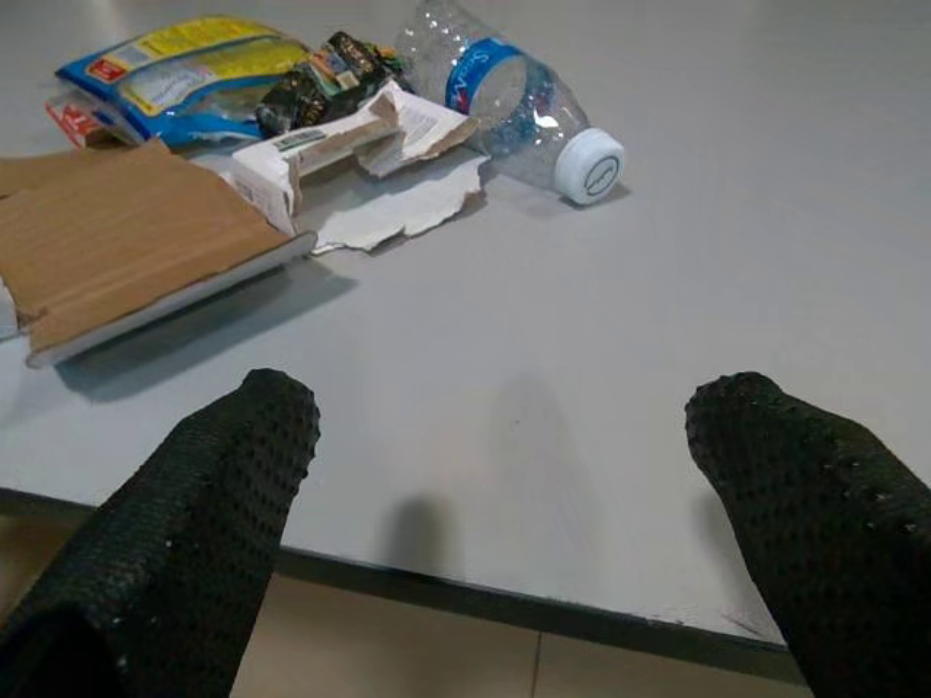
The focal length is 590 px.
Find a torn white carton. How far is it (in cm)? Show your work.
Location: (328, 181)
Edge pixels: (264, 214), (472, 131)
Span in the image = √((472 - 264)² + (214 - 131)²) = 224 px
True span ≈ 10.8 cm
Distance = focal length × true span / span in the image = 590 × 10.8 / 224 = 28.4 cm
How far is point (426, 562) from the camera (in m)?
0.147
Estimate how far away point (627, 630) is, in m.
0.139
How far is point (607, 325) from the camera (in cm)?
20.4
